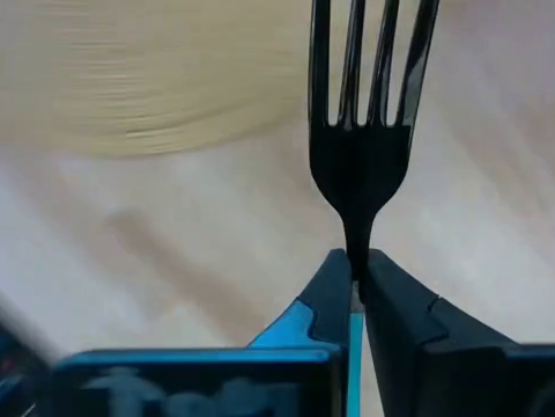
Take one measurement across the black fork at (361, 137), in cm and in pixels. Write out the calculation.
Physical size ~ 2.6 cm
Endpoints: (310, 134), (410, 141)
Apparent size = sqrt((410 - 310)**2 + (141 - 134)**2) = 100 px
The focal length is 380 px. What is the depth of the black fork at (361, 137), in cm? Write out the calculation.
Depth = focal length * physical size / apparent size = 380 * 2.6 / 100 = 9.9 cm
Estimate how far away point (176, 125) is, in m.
0.14
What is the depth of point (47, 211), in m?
0.17
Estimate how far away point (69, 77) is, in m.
0.14
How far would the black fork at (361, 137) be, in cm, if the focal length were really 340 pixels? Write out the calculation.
Depth = focal length * physical size / apparent size = 340 * 2.6 / 100 = 8.8 cm
